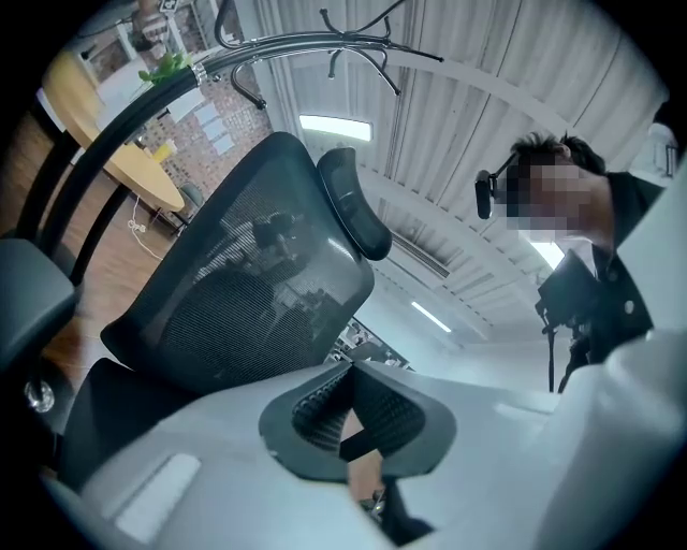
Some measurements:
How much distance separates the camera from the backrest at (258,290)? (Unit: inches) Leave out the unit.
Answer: 11.0
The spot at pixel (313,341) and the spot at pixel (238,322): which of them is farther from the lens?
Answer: spot at pixel (313,341)
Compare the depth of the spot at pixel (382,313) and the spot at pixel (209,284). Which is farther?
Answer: spot at pixel (382,313)
